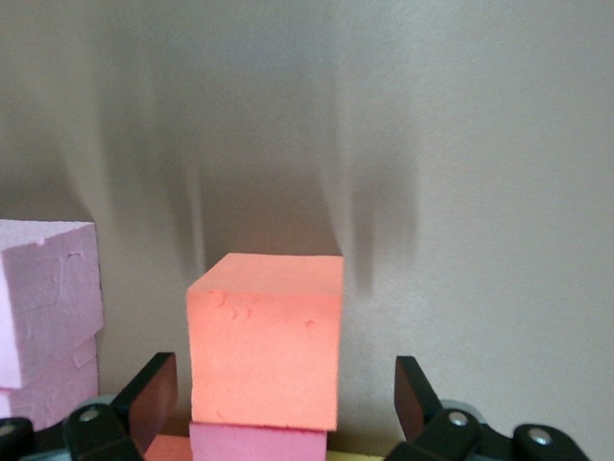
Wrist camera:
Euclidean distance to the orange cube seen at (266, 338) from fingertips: 3 cm
